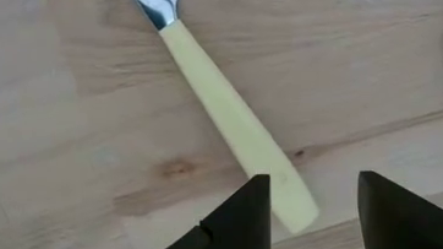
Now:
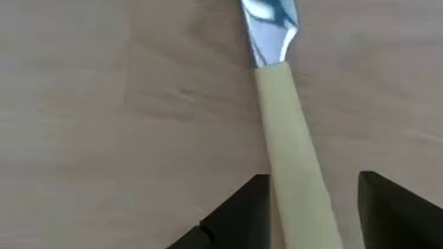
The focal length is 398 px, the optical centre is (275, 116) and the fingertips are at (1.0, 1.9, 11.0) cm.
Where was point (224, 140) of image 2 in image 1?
[160, 92]
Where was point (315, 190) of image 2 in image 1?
[237, 108]
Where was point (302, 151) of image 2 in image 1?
[218, 83]
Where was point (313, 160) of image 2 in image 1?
[229, 87]
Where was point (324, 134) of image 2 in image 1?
[231, 62]
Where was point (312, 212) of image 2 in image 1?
[238, 122]
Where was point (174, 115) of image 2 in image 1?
[117, 86]
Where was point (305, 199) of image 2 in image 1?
[229, 114]
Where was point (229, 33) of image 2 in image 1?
[132, 13]
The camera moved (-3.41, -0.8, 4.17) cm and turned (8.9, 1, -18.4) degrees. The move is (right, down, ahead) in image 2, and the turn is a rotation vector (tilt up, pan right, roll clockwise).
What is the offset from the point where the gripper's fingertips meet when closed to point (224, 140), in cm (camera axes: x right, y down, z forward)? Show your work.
Same point in image 1: (160, 92)
Lens distortion: small
Without the rotation = (160, 92) rotated by (-8.9, -1, 18.4) degrees = (157, 117)
Disparity in x = 157 - 224 = -67 px
Pixels from centre = 157 - 275 = -118 px
Depth = (focal length * move right - pixels from centre * move ahead) / disparity = (398 * (-3.41) - (-118) * 4.17) / (-67) = (-1357.18 - (-492.06)) / (-67) = -865.12 / (-67) = 12.9 cm
Right of the camera = (x - centre x) * depth / focal length = (224 - 275) * 12.9 / 398 = -1.7 cm
Down from the camera = (y - centre y) * depth / focal length = (140 - 116) * 12.9 / 398 = 0.8 cm
From the fingertips = (right, down, depth) - fingertips = (-1.7, 0.8, 12.9) - (1.0, 1.9, 11.0) = (-2.7, -1.1, 1.9) cm
If I closed now, would that point be between the fingertips? no
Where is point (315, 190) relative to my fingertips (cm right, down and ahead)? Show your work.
Same point in image 1: (237, 108)
Lens distortion: small
Without the rotation = (237, 108) rotated by (-8.9, -1, 18.4) degrees = (224, 156)
Disparity in x = 224 - 315 = -91 px
Pixels from centre = 224 - 275 = -51 px
Depth = (focal length * move right - pixels from centre * move ahead) / disparity = (398 * (-3.41) - (-51) * 4.17) / (-91) = (-1357.18 - (-212.67)) / (-91) = -1144.51 / (-91) = 12.6 cm
Right of the camera = (x - centre x) * depth / focal length = (315 - 275) * 12.6 / 398 = 1.3 cm
Down from the camera = (y - centre y) * depth / focal length = (190 - 116) * 12.6 / 398 = 2.3 cm
From the fingertips = (right, down, depth) - fingertips = (1.3, 2.3, 12.6) - (1.0, 1.9, 11.0) = (0.3, 0.4, 1.6) cm
If I closed now, would that point be between the fingertips? maybe
